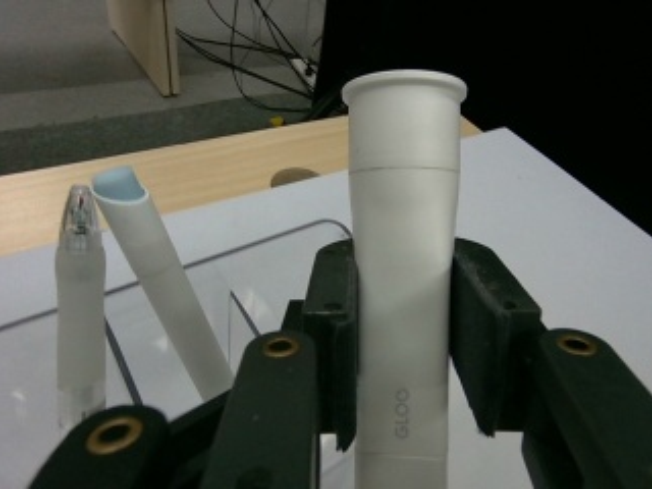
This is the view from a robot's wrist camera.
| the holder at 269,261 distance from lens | 16.4cm |
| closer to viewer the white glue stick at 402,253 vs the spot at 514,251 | the white glue stick at 402,253 |
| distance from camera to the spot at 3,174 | 122.8cm |
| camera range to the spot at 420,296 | 8.0cm |
